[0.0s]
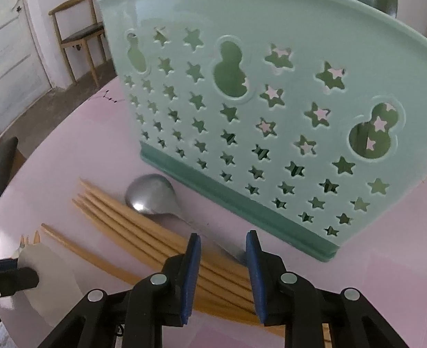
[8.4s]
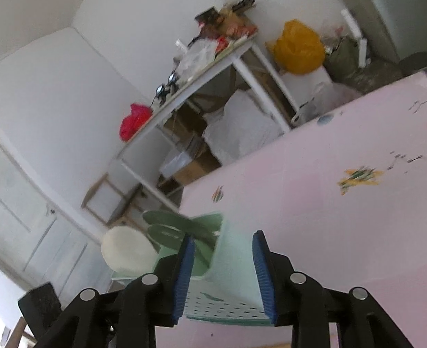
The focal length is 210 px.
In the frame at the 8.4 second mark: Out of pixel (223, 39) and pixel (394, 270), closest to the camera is pixel (394, 270).
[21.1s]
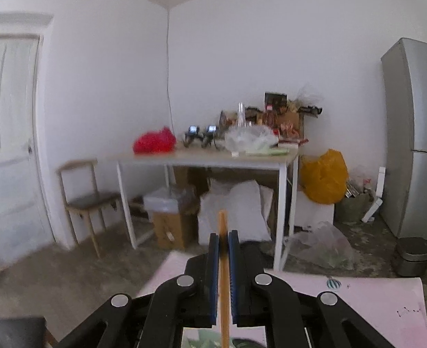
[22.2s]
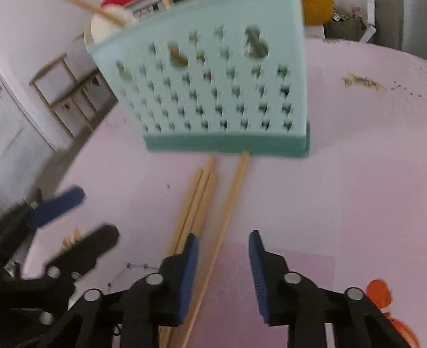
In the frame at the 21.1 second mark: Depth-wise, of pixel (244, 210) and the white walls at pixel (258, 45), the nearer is pixel (244, 210).
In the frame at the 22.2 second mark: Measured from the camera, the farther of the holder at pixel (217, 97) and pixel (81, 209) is pixel (81, 209).
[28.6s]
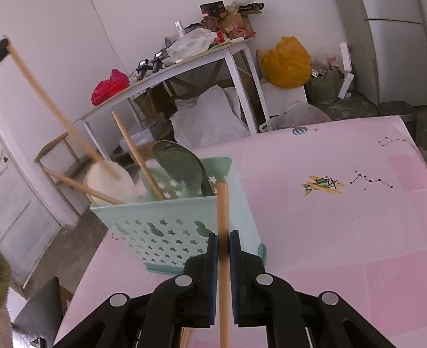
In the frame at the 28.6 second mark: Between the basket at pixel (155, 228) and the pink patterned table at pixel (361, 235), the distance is 25cm.
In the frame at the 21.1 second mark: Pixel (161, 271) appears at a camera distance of 54cm.
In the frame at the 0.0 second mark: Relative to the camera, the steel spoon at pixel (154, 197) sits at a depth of 16cm.
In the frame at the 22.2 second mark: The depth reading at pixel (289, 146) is 18cm.
